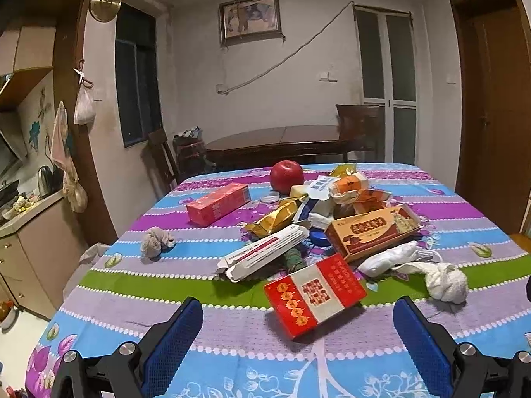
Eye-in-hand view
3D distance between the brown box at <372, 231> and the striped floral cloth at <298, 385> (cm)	22
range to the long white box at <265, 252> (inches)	11
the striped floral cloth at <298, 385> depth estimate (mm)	170
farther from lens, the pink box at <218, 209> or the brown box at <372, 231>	pink box
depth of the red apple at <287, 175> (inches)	20
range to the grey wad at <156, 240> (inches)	13
